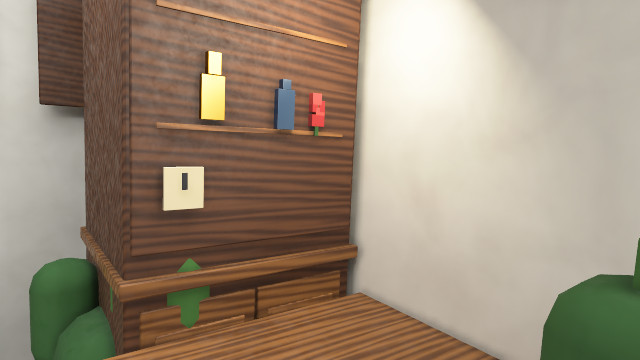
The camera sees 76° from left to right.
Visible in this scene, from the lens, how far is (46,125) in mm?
2633

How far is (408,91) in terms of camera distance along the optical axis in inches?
67.47

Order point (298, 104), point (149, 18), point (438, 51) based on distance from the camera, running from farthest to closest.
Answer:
point (298, 104), point (438, 51), point (149, 18)

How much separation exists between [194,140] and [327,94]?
2.081 ft

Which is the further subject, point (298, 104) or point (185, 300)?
point (298, 104)

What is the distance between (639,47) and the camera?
1.082 metres

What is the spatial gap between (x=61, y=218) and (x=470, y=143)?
2640 millimetres

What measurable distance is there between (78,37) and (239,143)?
1.745 meters

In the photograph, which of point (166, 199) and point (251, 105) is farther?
point (251, 105)

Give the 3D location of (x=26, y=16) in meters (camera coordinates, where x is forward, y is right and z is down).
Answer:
(2.511, -1.812, -1.009)

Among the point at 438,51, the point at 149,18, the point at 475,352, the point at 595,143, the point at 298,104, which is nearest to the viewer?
the point at 595,143

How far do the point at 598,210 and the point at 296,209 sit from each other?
1.082m

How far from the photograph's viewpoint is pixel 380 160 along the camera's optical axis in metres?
1.855

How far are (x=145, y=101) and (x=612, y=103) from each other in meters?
1.412

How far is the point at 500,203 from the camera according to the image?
55.23 inches

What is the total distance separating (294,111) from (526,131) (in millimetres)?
859

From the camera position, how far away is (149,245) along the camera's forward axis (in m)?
1.408

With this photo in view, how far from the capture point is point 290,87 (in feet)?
5.395

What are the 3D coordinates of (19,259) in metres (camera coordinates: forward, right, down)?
(2.624, -1.939, 0.513)

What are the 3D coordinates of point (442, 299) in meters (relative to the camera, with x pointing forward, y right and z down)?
(1.605, 0.484, 0.472)

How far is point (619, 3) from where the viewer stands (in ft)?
3.656

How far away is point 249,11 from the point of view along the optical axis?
153.5 centimetres

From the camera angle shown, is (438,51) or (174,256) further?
(438,51)
